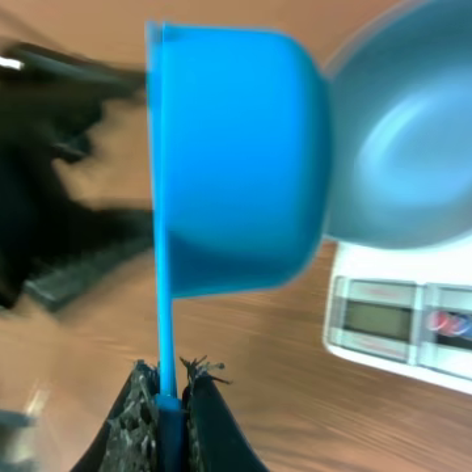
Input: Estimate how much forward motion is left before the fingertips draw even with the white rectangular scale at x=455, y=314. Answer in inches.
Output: 5.9 in or so.
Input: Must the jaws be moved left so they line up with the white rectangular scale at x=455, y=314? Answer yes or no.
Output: No
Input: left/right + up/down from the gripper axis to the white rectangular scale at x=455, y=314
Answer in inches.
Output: It's 6.7 in right and 3.3 in down in the gripper's frame.
